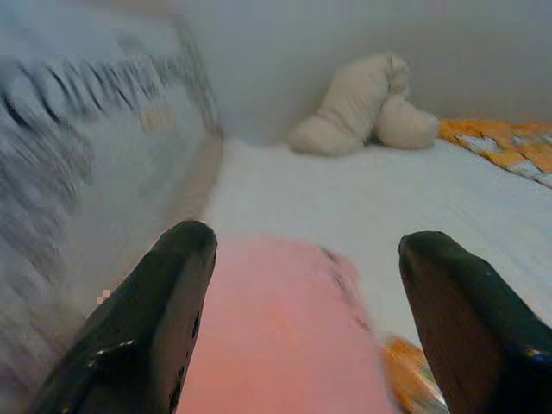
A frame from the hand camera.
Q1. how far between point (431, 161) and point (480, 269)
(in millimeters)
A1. About 956 millimeters.

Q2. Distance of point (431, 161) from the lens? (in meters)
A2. Point (431, 161) sits about 0.949 meters away.

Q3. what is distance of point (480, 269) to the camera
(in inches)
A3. Roughly 2.9 inches from the viewpoint.

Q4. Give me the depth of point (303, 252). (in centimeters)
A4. Maybe 35.6 centimeters.

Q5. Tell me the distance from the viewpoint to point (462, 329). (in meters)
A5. Roughly 0.069 meters.

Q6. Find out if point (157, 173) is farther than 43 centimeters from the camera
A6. Yes

